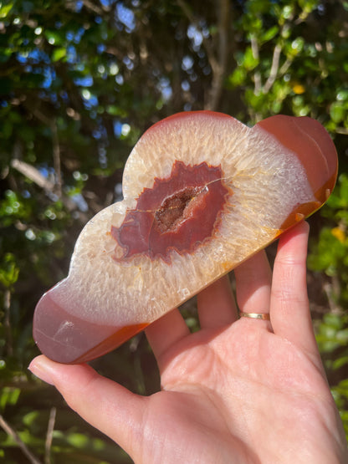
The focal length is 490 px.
Work out how long the carnelian cloud carving seen at 181,224 is.
Options: 18.1 cm | 10.8 cm | 6.4 cm | 30.4 cm
Answer: 18.1 cm
